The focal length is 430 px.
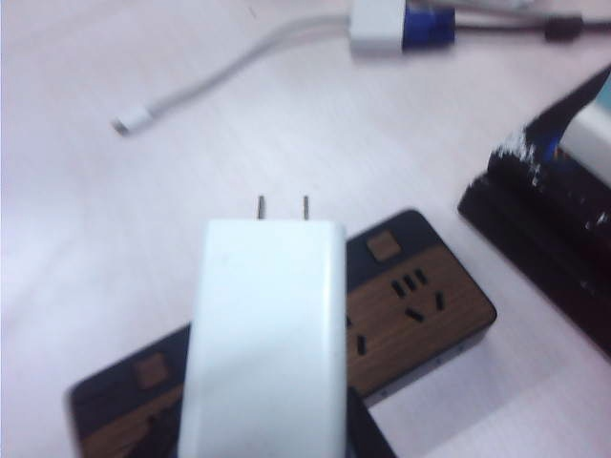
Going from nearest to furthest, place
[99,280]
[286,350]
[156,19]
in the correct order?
[286,350], [99,280], [156,19]

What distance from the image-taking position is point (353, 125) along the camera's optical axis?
30.0cm

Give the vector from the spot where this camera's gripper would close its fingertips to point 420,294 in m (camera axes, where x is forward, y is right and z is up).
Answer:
(0.110, 0.061, 0.006)

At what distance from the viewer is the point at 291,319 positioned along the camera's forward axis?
87 millimetres

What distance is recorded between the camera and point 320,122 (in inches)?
12.02

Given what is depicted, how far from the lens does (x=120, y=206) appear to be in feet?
0.961

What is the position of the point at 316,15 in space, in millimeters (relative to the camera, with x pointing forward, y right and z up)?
(359, 4, 175)

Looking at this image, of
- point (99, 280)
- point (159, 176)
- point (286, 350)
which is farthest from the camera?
point (159, 176)

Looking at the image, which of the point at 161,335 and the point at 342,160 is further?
the point at 342,160

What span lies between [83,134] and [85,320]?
0.491ft

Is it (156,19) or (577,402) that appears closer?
(577,402)

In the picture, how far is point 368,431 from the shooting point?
0.084 meters

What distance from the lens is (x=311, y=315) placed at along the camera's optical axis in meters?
0.087

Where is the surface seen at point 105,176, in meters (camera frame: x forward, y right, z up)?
(0.307, -0.145, 0.036)

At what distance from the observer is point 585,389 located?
0.206 metres

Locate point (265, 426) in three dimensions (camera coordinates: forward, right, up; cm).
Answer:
(7.9, -0.8, -3.6)

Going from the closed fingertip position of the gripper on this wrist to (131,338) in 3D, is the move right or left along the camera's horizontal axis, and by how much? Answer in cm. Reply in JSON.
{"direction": "left", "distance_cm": 9.3}

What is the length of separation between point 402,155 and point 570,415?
0.169m

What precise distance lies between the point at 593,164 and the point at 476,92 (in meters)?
0.119

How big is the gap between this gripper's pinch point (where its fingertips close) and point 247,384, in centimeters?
1.6

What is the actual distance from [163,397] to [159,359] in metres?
0.018

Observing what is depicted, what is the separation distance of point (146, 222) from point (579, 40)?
1.075 feet

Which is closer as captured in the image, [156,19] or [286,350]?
[286,350]

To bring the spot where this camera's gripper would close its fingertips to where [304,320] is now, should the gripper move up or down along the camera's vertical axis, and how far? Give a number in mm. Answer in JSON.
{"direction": "up", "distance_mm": 19}

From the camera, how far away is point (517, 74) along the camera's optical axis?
0.302 metres

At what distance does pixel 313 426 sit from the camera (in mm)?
79

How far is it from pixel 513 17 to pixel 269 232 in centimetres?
32.5
